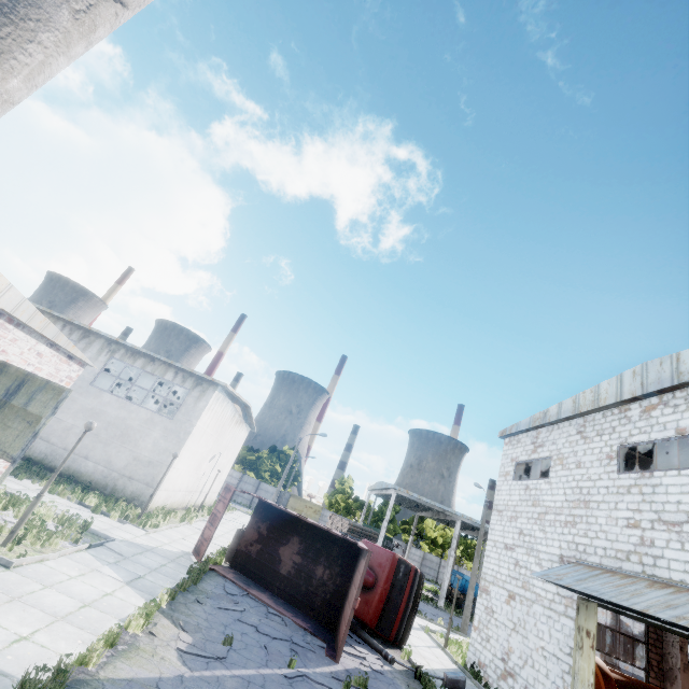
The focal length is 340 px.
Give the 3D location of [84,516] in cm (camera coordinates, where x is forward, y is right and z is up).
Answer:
(1389, -1048, -692)

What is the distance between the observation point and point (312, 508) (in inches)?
2259

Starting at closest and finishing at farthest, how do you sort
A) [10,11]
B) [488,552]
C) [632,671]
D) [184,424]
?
[10,11], [488,552], [184,424], [632,671]

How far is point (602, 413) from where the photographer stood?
13742 millimetres

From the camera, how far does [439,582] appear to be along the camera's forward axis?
2180 inches

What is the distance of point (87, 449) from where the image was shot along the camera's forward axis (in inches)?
772

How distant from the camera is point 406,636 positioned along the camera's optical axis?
14.6 meters

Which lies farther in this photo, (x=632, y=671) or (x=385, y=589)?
(x=632, y=671)

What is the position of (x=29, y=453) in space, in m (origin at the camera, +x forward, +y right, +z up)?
(19.17, -17.52, -6.08)

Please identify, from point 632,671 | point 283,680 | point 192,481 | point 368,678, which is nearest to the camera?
point 283,680

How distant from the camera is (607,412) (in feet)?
44.3

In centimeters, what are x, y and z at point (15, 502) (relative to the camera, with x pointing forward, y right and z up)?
(1170, -1117, -535)

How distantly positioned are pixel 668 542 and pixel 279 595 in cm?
1321

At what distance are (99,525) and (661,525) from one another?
1929 centimetres

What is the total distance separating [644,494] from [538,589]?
5742 millimetres

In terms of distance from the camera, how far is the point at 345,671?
9977mm

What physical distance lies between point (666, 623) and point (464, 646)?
14007 mm

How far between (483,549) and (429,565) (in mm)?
9405

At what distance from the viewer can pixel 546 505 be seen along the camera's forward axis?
14.8 m

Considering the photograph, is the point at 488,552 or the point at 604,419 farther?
the point at 488,552

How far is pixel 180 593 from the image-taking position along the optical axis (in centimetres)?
1058

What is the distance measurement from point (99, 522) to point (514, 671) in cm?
1714

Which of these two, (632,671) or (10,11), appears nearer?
(10,11)
